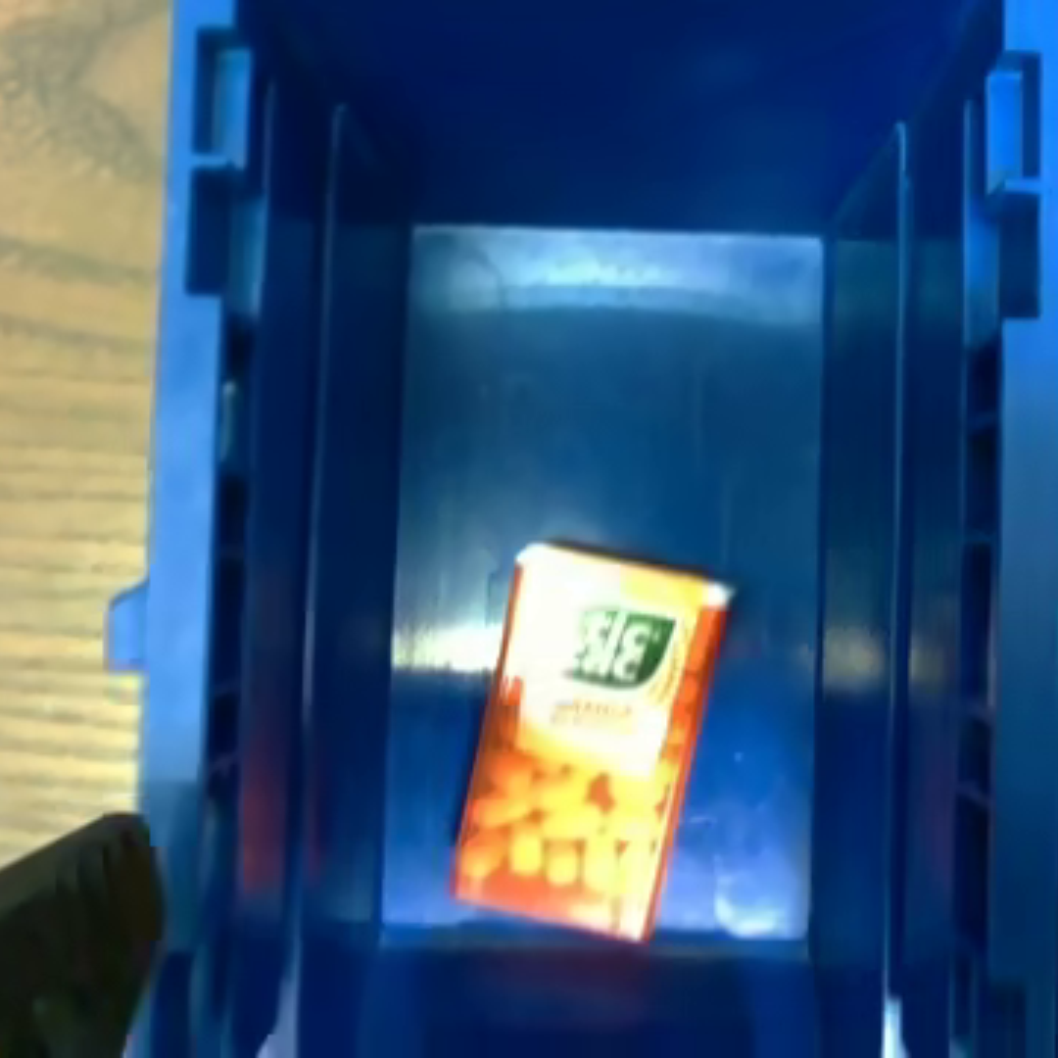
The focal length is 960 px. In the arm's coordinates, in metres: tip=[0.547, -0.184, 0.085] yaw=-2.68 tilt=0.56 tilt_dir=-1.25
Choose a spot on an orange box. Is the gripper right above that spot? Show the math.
Orange box: at (615, 621)
Where the gripper would land: (593, 774)
Offset right in the image ≈ 0.003 m
Offset up in the image ≈ 0.026 m
Image right, in the arm's axes = (cos(yaw), sin(yaw)) = (cos(-2.68), sin(-2.68)) = (-0.895, -0.445)
Image up, in the arm's axes = (-sin(yaw), cos(yaw)) = (0.445, -0.895)
Move = offset right · image right + offset up · image up = 0.003 · (-0.895, -0.445) + 0.026 · (0.445, -0.895) = (0.009, -0.025) m
Goal = tip + move = (0.547, -0.184) + (0.009, -0.025) = (0.556, -0.209) m
Length of the move = √(0.009² + (-0.025)²) = 0.027 m
Lined up (within 0.02 m)? 0.027 ≥ 0.02, so no
